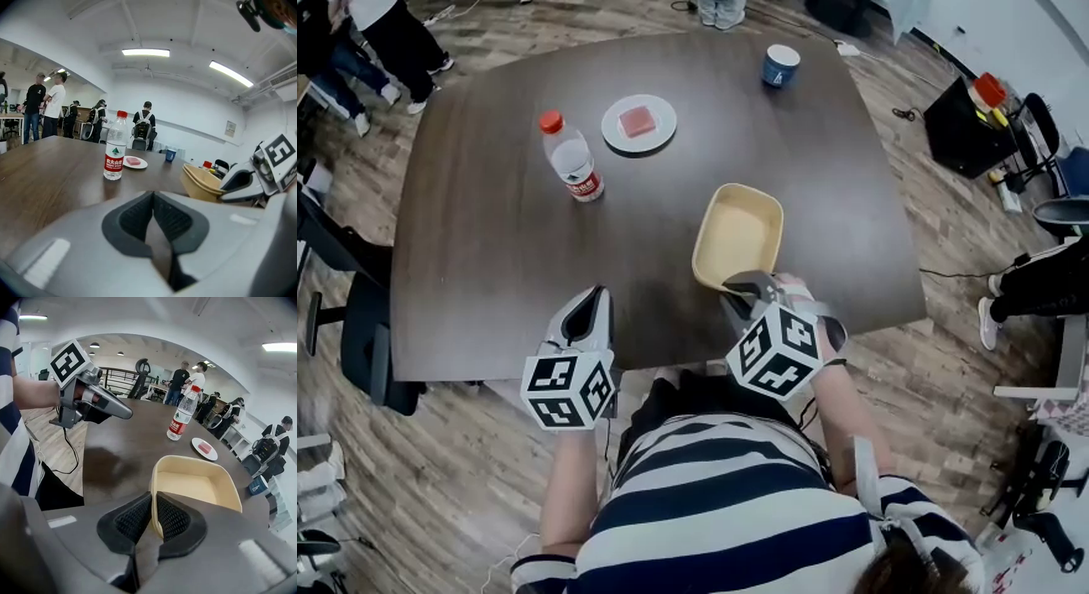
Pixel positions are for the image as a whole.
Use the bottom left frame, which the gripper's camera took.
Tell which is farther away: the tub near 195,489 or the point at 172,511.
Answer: tub near 195,489
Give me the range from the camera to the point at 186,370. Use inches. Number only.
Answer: 73.9
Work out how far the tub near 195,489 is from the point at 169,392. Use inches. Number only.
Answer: 116.1
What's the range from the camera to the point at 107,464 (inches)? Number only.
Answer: 8.6
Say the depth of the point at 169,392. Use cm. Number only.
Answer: 246.6
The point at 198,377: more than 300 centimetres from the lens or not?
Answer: No.
